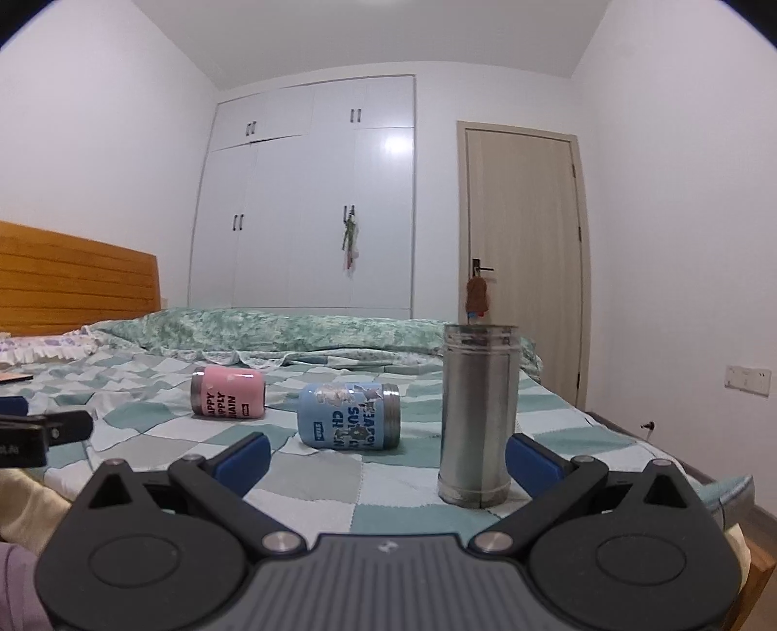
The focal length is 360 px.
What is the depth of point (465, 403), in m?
0.267
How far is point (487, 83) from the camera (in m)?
2.150
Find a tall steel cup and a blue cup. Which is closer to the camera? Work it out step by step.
Tall steel cup: pixel (478, 414), depth ≈ 26.3 cm
Blue cup: pixel (348, 414), depth ≈ 38.9 cm
Compare the depths: 26.3 < 38.9
Answer: tall steel cup
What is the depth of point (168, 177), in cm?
203.1
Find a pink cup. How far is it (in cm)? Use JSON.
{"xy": [228, 392], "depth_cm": 50.4}
